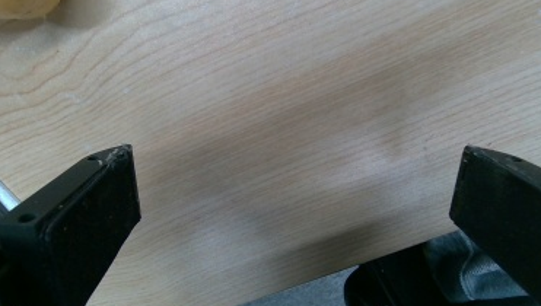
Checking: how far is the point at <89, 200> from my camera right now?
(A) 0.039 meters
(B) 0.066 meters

(B) 0.066 meters

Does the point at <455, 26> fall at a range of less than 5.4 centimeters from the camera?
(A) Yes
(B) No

(B) No

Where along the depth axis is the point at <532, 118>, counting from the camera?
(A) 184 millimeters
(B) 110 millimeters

(B) 110 millimeters

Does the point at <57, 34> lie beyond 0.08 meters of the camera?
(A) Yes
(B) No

(A) Yes

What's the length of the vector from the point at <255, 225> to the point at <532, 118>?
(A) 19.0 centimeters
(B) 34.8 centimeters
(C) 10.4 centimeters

(C) 10.4 centimeters

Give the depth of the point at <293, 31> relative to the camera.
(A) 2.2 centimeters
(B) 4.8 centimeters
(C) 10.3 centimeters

(C) 10.3 centimeters

